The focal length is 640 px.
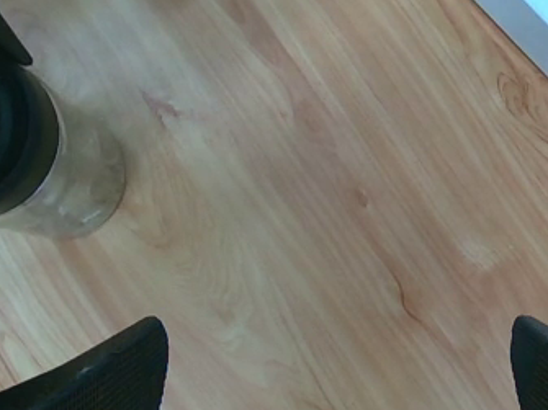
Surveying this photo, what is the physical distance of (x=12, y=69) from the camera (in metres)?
0.227

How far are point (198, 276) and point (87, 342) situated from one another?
6.4 cm

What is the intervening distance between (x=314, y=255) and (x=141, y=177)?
0.316 ft

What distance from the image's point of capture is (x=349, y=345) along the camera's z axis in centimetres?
31.3

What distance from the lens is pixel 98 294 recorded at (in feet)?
1.065

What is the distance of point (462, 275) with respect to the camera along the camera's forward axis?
31.4 cm

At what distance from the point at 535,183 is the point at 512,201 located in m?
0.016

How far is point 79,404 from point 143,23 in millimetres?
271

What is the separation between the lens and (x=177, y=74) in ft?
1.104

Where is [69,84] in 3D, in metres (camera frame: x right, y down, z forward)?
(-0.103, -0.061, 0.339)

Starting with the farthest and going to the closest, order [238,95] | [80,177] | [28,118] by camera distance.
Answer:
[238,95] → [80,177] → [28,118]

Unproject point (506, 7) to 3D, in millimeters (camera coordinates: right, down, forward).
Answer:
(114, -97, 307)

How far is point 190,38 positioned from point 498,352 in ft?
0.738

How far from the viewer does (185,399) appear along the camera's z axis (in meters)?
0.315

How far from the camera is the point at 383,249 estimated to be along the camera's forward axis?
1.045ft

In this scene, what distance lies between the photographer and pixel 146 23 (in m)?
0.341

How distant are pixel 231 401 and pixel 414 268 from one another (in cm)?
11.3

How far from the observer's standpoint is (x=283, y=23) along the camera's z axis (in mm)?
336

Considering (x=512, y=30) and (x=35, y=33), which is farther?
(x=35, y=33)

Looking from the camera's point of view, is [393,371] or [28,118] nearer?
[28,118]

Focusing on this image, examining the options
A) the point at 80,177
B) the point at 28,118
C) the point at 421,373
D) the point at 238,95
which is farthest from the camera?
the point at 238,95

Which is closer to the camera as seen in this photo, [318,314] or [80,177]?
[80,177]

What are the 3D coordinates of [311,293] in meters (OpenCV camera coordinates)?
(0.019, 0.045, 0.318)
